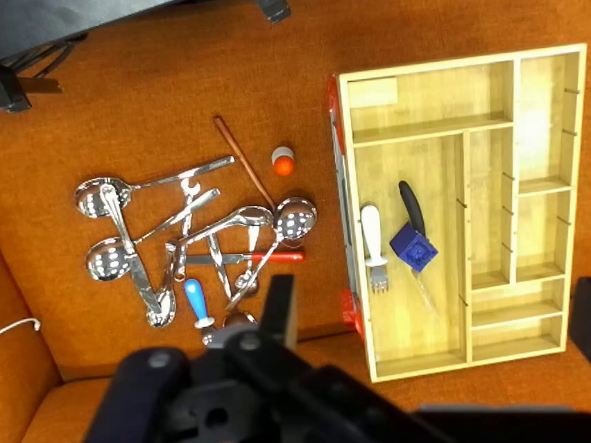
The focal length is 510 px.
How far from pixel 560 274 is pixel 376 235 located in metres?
0.258

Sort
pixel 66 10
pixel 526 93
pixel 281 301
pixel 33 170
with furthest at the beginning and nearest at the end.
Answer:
1. pixel 33 170
2. pixel 526 93
3. pixel 66 10
4. pixel 281 301

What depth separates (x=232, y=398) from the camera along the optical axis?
0.112 m

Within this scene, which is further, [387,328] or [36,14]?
[387,328]

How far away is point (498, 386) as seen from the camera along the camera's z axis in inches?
27.27

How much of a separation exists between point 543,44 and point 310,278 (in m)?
0.491

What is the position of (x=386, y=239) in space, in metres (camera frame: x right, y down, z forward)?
(0.120, 0.024, 0.665)

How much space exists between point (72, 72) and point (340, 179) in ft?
1.275

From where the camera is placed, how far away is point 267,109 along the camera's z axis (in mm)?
731

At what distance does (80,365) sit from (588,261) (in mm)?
852

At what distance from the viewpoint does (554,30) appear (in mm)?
694

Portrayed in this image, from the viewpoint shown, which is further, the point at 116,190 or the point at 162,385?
the point at 116,190

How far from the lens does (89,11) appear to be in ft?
1.402

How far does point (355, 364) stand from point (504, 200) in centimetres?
34.7

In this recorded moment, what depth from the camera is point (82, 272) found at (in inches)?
31.44

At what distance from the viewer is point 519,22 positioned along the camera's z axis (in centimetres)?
69.3

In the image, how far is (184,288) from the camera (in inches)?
32.05

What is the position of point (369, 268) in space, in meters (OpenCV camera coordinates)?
(0.098, 0.063, 0.668)

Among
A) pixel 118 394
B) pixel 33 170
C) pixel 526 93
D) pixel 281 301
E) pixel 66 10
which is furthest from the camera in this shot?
pixel 33 170

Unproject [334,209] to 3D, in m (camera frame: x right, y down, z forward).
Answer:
(0.061, -0.019, 0.780)

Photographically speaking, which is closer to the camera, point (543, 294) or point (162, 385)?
point (162, 385)

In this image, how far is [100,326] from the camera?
832 millimetres

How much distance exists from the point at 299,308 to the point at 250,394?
2.432 feet
